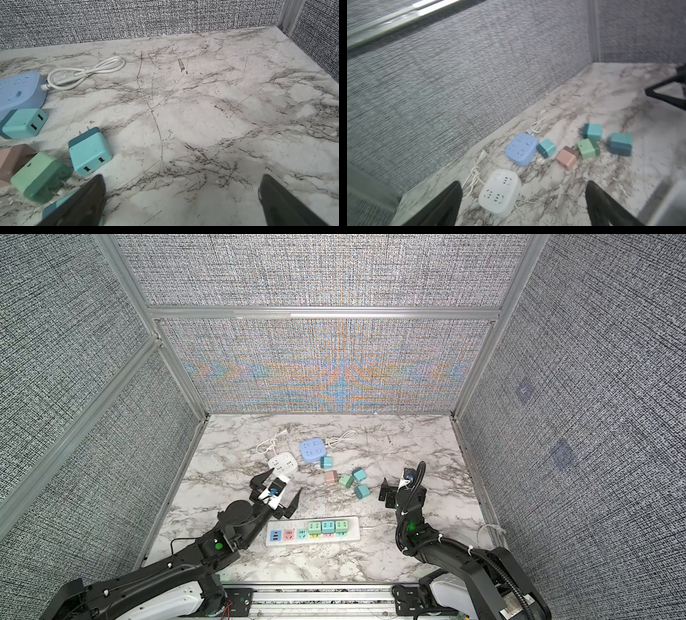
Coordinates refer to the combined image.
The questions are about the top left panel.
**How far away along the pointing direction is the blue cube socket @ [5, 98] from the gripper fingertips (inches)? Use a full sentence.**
Moving straight along its axis, the tool tip reaches the level of the blue cube socket @ [5, 98] after 7.0 in.

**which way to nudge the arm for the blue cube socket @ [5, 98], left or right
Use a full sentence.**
In the photo, the blue cube socket @ [5, 98] is found to the left of the gripper.

